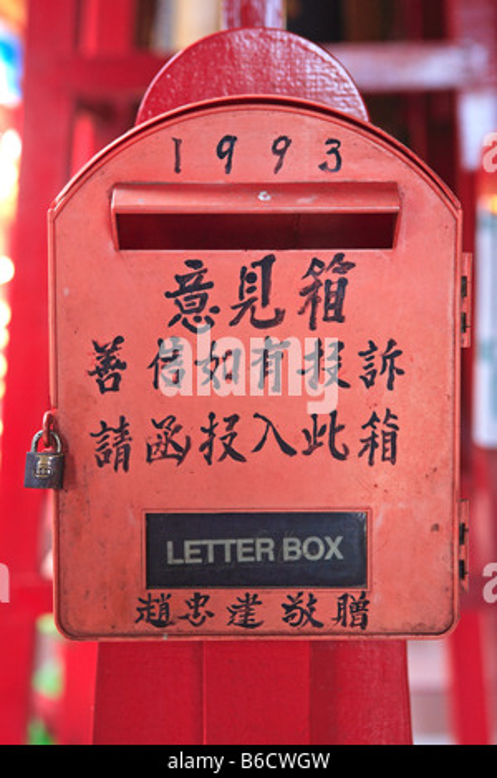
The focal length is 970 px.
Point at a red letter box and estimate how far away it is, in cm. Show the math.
Pixel: (259, 381)
Endpoints: (254, 98), (264, 634)
Apparent size = √((264 − 254)² + (634 − 98)²) = 536 px
Actual size ≈ 32.6 cm
Depth = focal length × actual size ÷ apparent size = 970 × 32.6 ÷ 536 = 59.0 cm
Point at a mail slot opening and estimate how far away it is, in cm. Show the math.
Pixel: (255, 232)
Endpoints: (116, 232), (395, 229)
Apparent size = √((395 − 116)² + (232 − 229)²) = 279 px
Actual size ≈ 17.8 cm
Depth = focal length × actual size ÷ apparent size = 970 × 17.8 ÷ 279 = 61.9 cm
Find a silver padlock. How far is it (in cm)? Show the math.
Pixel: (45, 464)
Endpoints: (42, 487), (50, 431)
Apparent size = √((50 − 42)² + (487 − 431)²) = 57 px
Actual size ≈ 3.4 cm
Depth = focal length × actual size ÷ apparent size = 970 × 3.4 ÷ 57 = 57.9 cm
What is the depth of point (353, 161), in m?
0.576
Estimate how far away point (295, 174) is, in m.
0.576
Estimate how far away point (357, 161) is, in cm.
57.6
